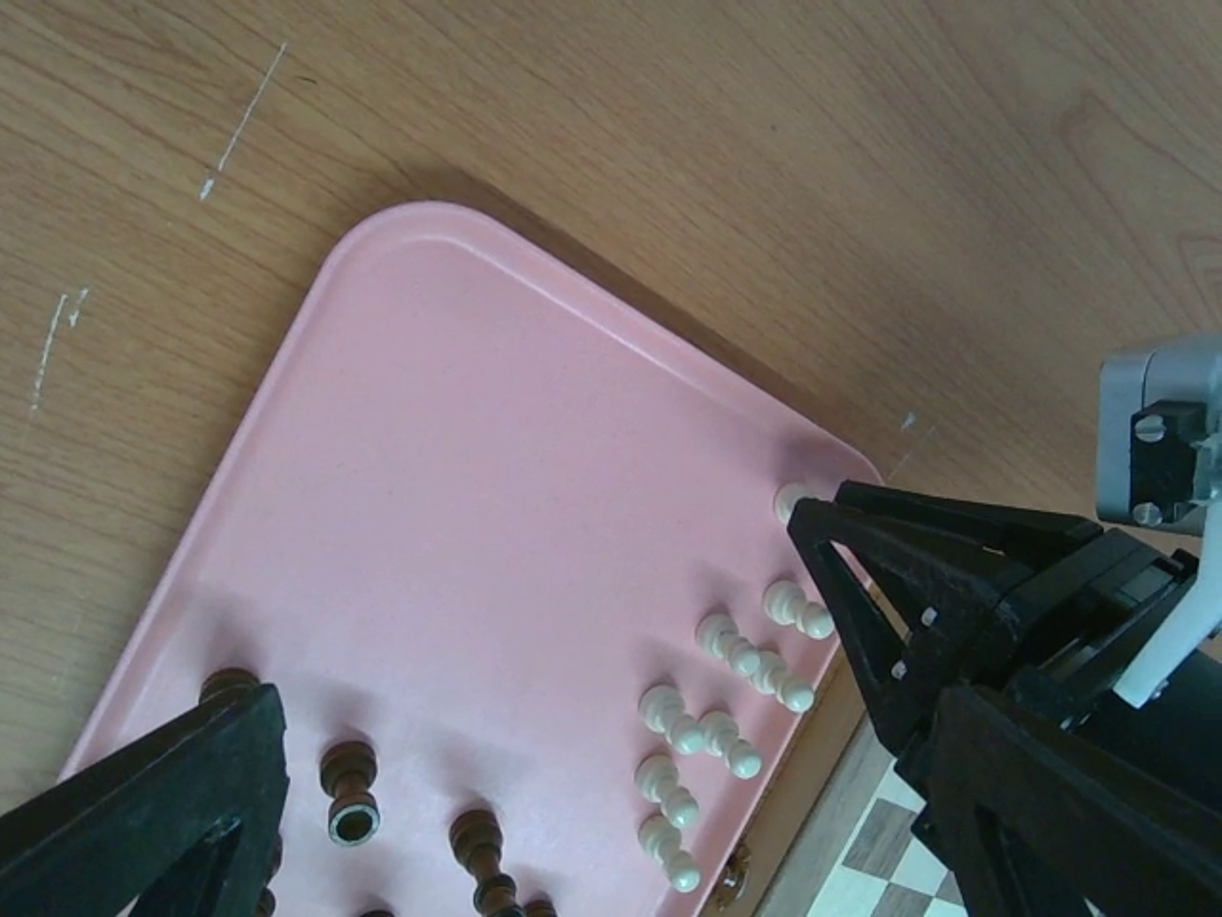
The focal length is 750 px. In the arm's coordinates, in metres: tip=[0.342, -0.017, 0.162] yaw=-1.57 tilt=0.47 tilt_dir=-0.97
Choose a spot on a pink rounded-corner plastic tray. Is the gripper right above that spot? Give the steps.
Pink rounded-corner plastic tray: at (489, 491)
Spot straight below the gripper: (426, 498)
Gap right in the picture ≈ 0.019 m
Gap up in the picture ≈ 0.001 m
Picture right, in the arm's axes = (cos(yaw), sin(yaw)) = (cos(-1.57), sin(-1.57)) = (0.001, -1.000)
Picture up, in the arm's axes = (-sin(yaw), cos(yaw)) = (1.000, 0.001)
Move = gap right × picture right + gap up × picture up = 0.019 × (0.001, -1.000) + 0.001 × (1.000, 0.001) = (0.001, -0.019) m
Target = tip + move = (0.342, -0.017) + (0.001, -0.019) = (0.343, -0.036) m
Distance to move = √(0.001² + (-0.019)²) = 0.019 m
Lined up (within 0.02 m)? 0.019 < 0.02, so yes
